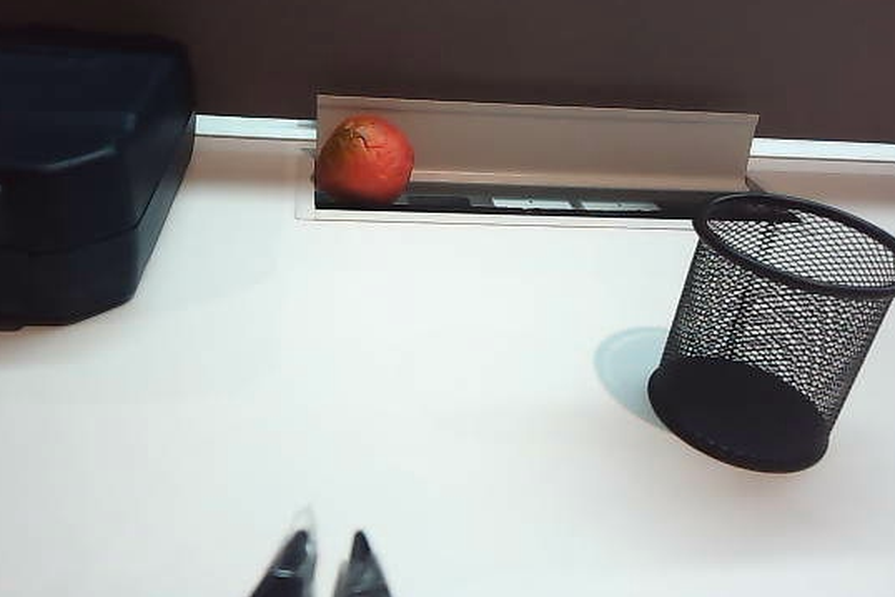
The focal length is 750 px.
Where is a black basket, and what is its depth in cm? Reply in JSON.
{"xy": [792, 283], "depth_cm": 29.5}
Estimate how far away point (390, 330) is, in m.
0.415
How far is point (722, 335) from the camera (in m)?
0.331
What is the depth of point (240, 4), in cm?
58.2
